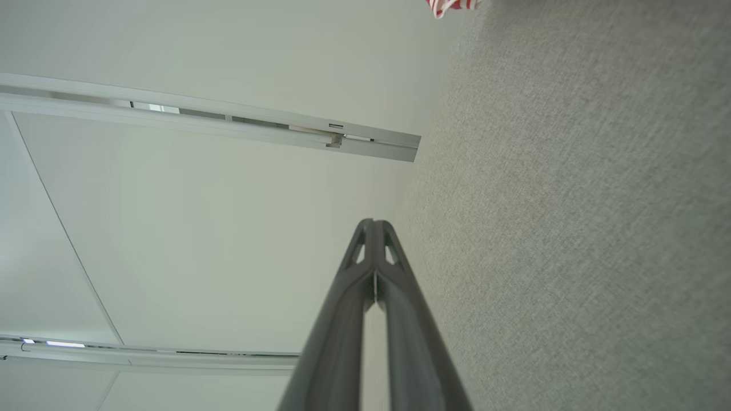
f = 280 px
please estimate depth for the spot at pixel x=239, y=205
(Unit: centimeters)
around 71.0 cm
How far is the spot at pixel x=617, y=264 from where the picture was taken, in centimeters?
around 12.3 cm
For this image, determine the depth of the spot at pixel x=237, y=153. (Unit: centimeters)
around 65.0 cm
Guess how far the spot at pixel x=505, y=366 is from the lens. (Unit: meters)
around 0.184 m
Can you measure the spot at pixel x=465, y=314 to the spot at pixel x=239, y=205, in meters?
around 0.627 m
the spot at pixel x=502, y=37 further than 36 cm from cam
no
